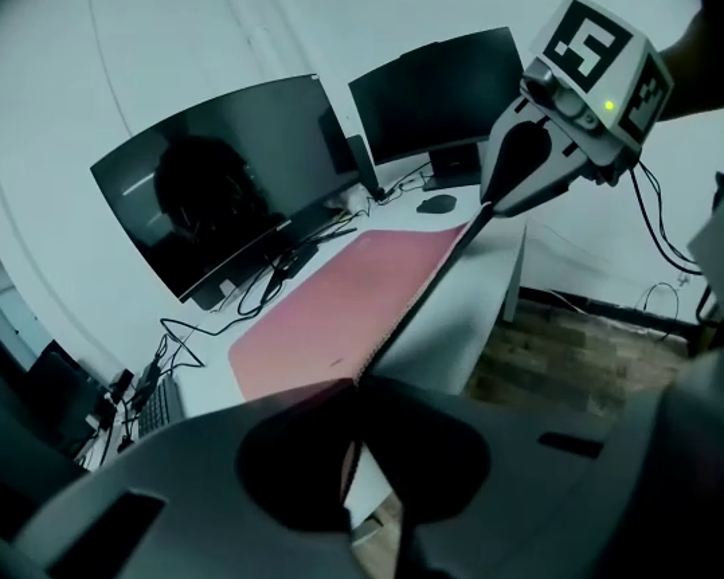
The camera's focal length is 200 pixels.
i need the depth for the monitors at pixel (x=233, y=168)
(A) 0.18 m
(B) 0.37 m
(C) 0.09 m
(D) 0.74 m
B
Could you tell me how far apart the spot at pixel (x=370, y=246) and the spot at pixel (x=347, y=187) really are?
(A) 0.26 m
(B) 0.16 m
A
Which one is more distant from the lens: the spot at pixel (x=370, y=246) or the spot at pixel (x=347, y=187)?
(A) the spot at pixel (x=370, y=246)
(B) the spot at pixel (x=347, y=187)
B
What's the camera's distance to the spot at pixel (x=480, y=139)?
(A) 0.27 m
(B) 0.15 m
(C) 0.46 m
C
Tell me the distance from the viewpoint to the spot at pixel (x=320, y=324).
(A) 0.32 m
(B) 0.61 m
A
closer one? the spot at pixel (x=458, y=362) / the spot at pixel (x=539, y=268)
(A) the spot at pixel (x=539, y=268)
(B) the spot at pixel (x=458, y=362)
B
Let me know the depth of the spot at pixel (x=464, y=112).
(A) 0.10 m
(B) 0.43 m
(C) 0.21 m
B
